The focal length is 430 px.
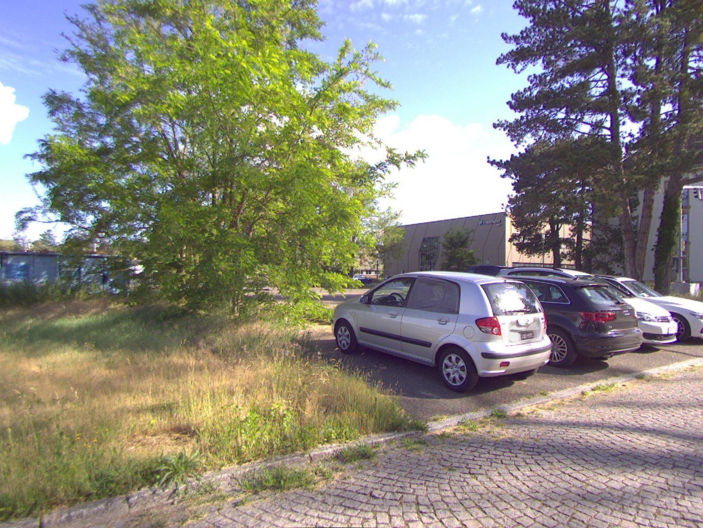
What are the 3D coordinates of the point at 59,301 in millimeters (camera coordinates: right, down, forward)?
(-7691, 947, 11151)

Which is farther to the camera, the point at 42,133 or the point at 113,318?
the point at 113,318

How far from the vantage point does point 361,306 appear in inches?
286

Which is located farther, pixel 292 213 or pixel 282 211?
pixel 282 211

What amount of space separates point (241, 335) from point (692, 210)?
170 feet

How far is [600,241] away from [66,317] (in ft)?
157

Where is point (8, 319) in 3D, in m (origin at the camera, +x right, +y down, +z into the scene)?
(-7.98, 1.23, 9.79)

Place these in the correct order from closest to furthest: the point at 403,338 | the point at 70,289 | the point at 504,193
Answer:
the point at 403,338, the point at 70,289, the point at 504,193

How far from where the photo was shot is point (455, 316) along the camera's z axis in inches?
225

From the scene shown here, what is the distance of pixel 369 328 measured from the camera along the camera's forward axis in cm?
705

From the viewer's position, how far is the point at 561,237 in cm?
4550

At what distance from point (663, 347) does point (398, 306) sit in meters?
6.53

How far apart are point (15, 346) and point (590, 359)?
9850 mm

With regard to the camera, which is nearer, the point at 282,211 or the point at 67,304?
the point at 282,211

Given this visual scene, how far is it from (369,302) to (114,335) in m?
4.67

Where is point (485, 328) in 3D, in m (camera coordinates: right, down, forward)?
(1.69, 0.79, 5.53)

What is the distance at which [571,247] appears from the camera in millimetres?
45126

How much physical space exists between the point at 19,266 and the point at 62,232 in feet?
14.7

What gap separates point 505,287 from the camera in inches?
260

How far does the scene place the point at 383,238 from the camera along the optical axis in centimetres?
4822

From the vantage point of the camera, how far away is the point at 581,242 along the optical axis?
46475 mm

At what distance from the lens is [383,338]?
679cm

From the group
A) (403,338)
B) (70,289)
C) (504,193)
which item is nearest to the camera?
(403,338)
